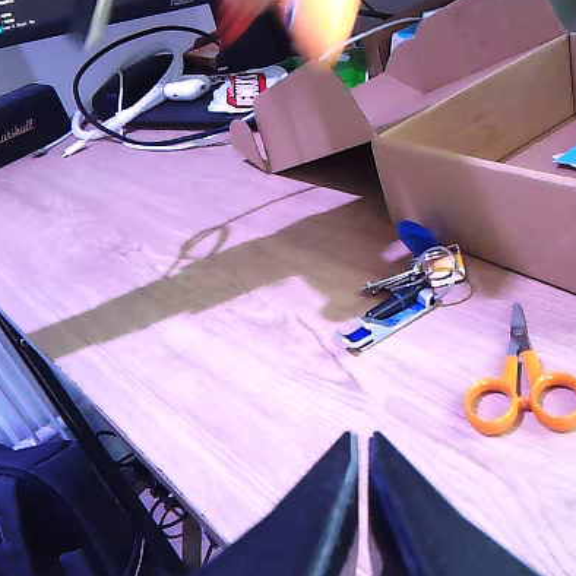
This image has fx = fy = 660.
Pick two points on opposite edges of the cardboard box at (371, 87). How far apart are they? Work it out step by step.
True size ≈ 30.6 cm
Edge pixels: (236, 149), (550, 6)
Size in the image = sqrt((550 - 236)^2 + (149 - 6)^2) = 345 px
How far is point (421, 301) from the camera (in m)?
0.386
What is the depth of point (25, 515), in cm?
113.3
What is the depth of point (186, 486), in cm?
31.9
